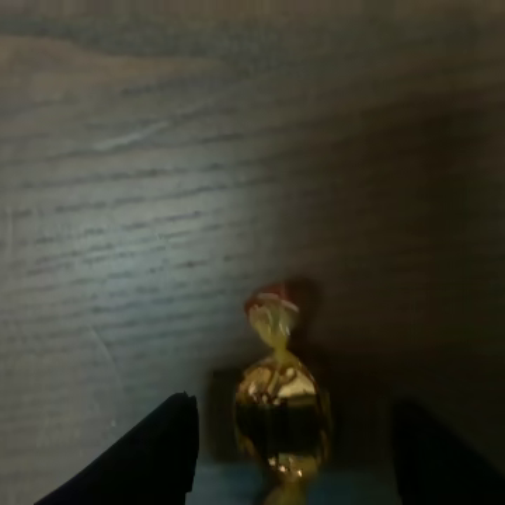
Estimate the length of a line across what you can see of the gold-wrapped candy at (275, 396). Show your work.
Real size ≈ 1.8 cm
Endpoints: (234, 402), (320, 390)
Apparent size = √((320 - 234)² + (402 - 390)²) = 87 px
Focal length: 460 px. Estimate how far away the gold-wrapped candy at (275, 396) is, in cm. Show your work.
Distance from the camera = focal length · real size / apparent size = 460 · 1.8 / 87 = 9.5 cm
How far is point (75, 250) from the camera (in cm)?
10.4
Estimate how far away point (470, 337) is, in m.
0.10
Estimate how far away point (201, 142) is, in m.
0.10
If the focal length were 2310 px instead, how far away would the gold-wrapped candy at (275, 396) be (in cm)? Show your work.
Distance from the camera = focal length · real size / apparent size = 2310 · 1.8 / 87 = 47.8 cm
